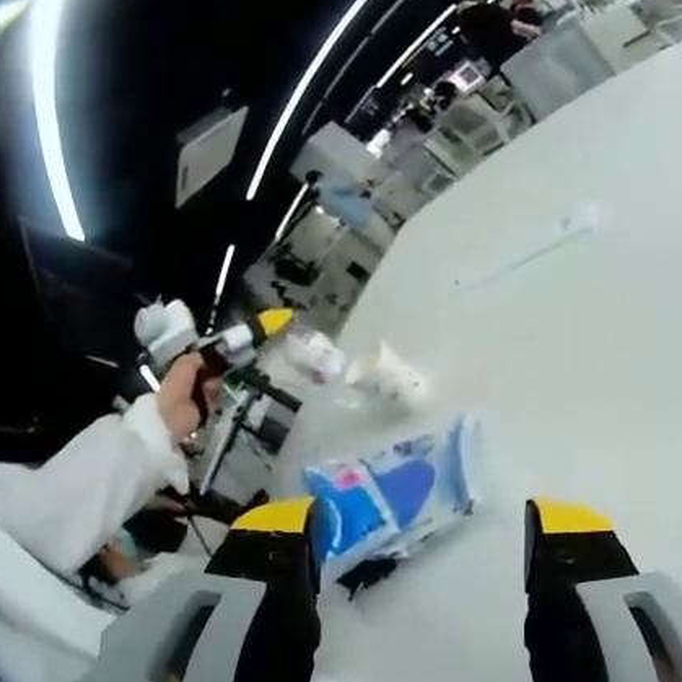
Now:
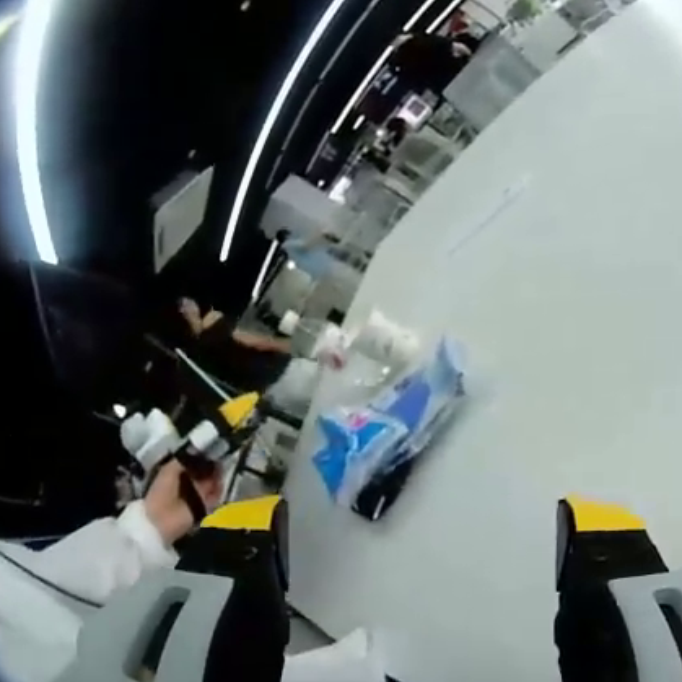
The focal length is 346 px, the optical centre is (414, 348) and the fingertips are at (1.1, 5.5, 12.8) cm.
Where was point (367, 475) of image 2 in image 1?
[350, 565]
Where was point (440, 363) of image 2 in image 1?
[451, 454]
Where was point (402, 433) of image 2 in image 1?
[392, 533]
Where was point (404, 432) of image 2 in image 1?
[394, 531]
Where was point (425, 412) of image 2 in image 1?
[423, 509]
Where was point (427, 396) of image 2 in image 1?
[429, 486]
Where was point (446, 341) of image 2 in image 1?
[463, 426]
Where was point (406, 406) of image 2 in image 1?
[403, 487]
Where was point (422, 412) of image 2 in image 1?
[420, 508]
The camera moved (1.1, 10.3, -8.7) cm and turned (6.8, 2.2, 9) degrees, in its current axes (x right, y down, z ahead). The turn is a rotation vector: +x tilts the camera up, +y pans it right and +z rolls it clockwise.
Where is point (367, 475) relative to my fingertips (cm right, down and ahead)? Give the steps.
Same point in image 1: (350, 565)
Lens distortion: too large to triangulate
Estimated depth ≈ 30.5 cm
Right of the camera ≈ -4.4 cm
Down from the camera ≈ 11.9 cm
Offset = (right, down, depth) − fingertips = (-4.4, 11.9, 30.5) − (1.1, 5.5, 12.8) = (-5.5, 6.4, 17.7) cm
Would closing now pinch that exact spot? no
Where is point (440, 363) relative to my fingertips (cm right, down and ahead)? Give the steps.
Same point in image 1: (451, 454)
Lens distortion: small
Corrected for the turn = (451, 454) rotated by (-6.8, -2.2, -9) degrees = (459, 494)
Shift in y = 494 − 363 = 131 px
Pixels from centre = 494 − 348 = 146 px
Depth = (focal length × move down − pixels from centre × move ahead) ÷ shift = (346 × 10.3 − 146 × (-8.7)) ÷ 131 = (3563.8 − (-1270.2)) ÷ 131 = 4834 ÷ 131 = 36.9 cm
Right of the camera = (x − centre x) × depth ÷ focal length = (440 − 414) × 36.9 ÷ 346 = 2.8 cm
Down from the camera = (y − centre y) × depth ÷ focal length = (363 − 348) × 36.9 ÷ 346 = 1.6 cm
Offset = (right, down, depth) − fingertips = (2.8, 1.6, 36.9) − (1.1, 5.5, 12.8) = (1.7, -3.9, 24.1) cm
Would closing now pinch that exact spot? no
